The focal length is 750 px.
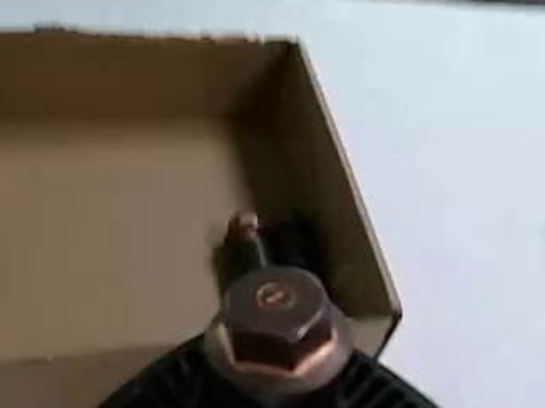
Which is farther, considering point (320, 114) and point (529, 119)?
point (529, 119)

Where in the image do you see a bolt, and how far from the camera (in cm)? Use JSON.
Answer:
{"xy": [275, 323], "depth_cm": 11.3}

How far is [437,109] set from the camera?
0.452m

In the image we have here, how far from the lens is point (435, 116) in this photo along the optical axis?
448 millimetres

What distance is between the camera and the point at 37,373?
0.843ft

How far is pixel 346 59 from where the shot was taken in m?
0.468

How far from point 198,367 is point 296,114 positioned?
0.280m

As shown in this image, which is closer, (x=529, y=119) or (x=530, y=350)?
(x=530, y=350)

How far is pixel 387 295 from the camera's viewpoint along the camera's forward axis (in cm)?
28.9

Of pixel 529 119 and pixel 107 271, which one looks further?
pixel 529 119

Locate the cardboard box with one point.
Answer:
(112, 380)

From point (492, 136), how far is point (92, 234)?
0.241 metres

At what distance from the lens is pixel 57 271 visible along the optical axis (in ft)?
1.076

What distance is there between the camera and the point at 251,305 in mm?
116

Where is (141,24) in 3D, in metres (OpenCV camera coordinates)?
(-0.077, -0.106, 0.455)

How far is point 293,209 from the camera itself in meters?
0.381

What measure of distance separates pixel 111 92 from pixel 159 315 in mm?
123

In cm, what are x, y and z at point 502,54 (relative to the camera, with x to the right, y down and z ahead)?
(15.6, -10.1, 50.6)

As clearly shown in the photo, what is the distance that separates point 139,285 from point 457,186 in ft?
0.603
